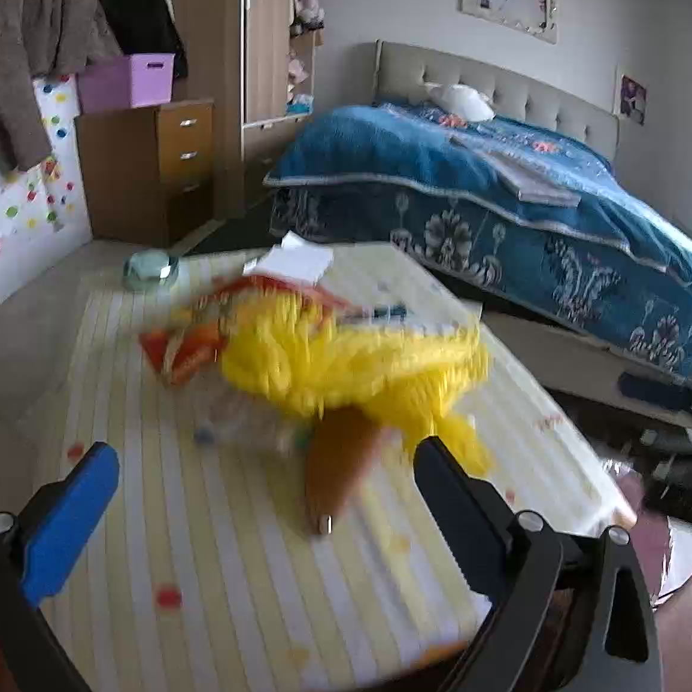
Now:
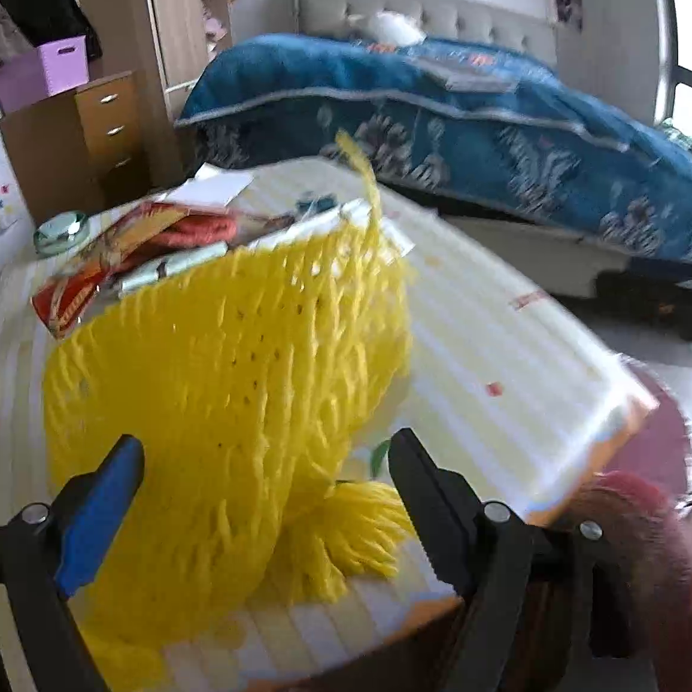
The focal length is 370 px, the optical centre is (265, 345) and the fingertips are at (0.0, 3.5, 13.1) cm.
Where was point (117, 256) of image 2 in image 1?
[236, 330]
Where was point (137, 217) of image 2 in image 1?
[251, 290]
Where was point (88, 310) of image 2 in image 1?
[203, 373]
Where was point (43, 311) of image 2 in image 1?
[157, 359]
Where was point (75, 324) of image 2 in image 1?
[189, 384]
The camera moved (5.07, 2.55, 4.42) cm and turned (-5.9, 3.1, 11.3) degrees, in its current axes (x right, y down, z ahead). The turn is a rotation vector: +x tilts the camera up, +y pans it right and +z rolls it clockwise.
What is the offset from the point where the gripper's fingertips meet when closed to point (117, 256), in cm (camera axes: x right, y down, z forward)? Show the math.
In image 1: (236, 330)
Lens distortion: too large to triangulate
Estimated depth ≈ 20.9 cm
Right of the camera ≈ -9.0 cm
Down from the camera ≈ -5.4 cm
Offset = (right, down, depth) - fingertips = (-9.0, -5.4, 20.9) - (0.0, 3.5, 13.1) = (-9.0, -8.9, 7.8) cm
Between the fingers? no
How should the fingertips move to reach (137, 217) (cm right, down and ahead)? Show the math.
In image 1: (251, 290)
Lens distortion: too large to triangulate
Estimated depth ≈ 24.0 cm
Right of the camera ≈ -9.0 cm
Down from the camera ≈ -9.0 cm
Offset = (right, down, depth) - fingertips = (-9.0, -9.0, 24.0) - (0.0, 3.5, 13.1) = (-9.0, -12.5, 10.9) cm
Between the fingers? no
